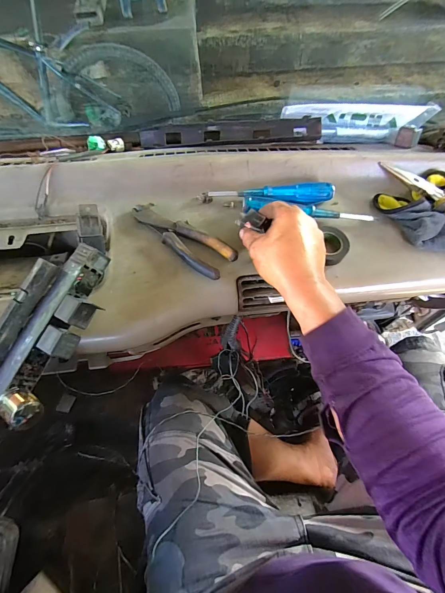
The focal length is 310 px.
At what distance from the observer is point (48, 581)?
457 mm

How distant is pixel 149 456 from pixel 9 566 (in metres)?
0.261

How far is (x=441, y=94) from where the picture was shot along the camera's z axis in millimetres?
1599

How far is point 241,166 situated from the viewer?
18.54 inches

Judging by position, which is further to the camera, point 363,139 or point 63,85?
point 63,85

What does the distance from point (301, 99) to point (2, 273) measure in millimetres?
1900

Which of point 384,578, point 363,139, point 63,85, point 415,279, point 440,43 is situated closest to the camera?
point 384,578

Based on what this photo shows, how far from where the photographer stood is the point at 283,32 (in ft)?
5.276

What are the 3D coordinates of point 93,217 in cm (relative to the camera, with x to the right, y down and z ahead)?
(-16.9, -10.3, 40.3)

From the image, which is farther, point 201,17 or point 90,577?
point 201,17

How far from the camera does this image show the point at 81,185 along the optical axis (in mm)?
457

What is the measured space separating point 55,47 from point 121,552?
1.826 m

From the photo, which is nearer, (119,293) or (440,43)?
(119,293)

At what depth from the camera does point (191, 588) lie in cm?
39.2

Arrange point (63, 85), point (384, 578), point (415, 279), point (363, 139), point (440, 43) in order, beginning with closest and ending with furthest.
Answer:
point (384, 578) < point (415, 279) < point (363, 139) < point (63, 85) < point (440, 43)

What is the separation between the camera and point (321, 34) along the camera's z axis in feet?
5.137

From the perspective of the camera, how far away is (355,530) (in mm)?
407

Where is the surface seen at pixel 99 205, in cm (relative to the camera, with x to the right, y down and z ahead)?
(-18.5, -13.7, 46.2)

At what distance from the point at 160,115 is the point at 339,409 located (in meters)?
1.746

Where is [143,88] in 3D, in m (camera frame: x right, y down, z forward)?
(-0.387, -1.023, 1.516)

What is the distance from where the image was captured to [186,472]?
476 millimetres

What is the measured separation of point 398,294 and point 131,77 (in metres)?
1.714

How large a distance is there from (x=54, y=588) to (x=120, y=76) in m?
1.893
